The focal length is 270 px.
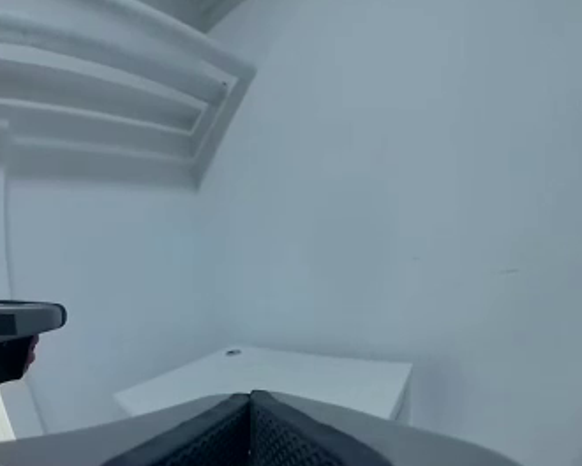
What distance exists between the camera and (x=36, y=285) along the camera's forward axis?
693mm

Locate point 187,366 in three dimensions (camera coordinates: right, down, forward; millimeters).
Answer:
(-407, 533, 932)

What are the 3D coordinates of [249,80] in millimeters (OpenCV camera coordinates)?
(-178, -715, 1158)

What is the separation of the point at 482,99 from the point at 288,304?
0.973 meters

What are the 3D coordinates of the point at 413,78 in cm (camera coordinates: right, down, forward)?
(40.0, -49.9, 78.4)

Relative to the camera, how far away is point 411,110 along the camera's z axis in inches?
31.32

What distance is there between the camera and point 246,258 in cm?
118.4

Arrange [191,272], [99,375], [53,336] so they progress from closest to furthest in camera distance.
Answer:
[53,336] < [99,375] < [191,272]

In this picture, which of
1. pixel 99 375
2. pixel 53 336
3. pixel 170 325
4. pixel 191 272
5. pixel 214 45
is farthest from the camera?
pixel 191 272

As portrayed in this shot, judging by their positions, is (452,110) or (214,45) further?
(214,45)

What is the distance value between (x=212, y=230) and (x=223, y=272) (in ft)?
0.734

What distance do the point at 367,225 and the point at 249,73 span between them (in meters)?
0.875

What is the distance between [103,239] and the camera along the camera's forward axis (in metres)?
0.938

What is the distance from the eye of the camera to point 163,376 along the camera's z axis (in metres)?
0.834

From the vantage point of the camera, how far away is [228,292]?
125.3 cm

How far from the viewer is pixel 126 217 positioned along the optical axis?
3.400 ft

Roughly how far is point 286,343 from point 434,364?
578 mm

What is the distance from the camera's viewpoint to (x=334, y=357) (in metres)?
0.872

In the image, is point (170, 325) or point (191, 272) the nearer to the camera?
point (170, 325)

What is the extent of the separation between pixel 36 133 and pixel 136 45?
53.8 cm

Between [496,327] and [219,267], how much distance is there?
1.152 meters

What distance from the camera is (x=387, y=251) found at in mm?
849

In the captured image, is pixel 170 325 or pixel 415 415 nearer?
pixel 415 415
